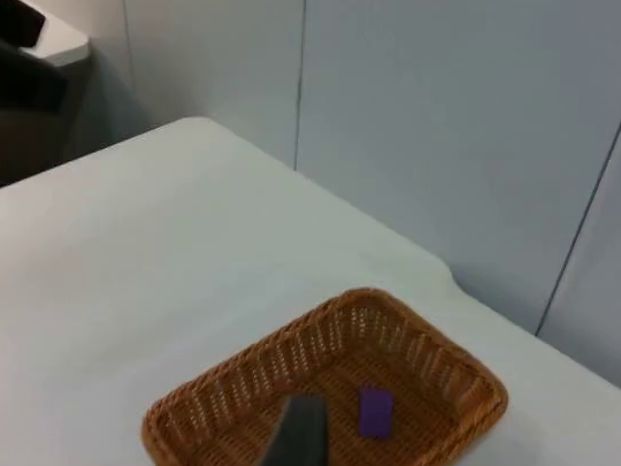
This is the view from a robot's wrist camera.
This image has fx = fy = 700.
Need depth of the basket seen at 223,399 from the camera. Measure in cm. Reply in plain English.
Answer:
Measured from the camera, the basket seen at 223,399 is 64.0 cm away.
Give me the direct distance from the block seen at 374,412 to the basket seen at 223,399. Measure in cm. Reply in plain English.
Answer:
The distance from the block seen at 374,412 to the basket seen at 223,399 is 14.1 cm.
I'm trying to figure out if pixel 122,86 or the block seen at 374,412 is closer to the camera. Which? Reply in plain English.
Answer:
Of the two, pixel 122,86 and the block seen at 374,412, the one nearest the camera is the block seen at 374,412.
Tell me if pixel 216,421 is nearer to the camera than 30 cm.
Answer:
no
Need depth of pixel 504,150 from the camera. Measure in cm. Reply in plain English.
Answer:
From the viewpoint of this photo, pixel 504,150 is 76.0 cm away.
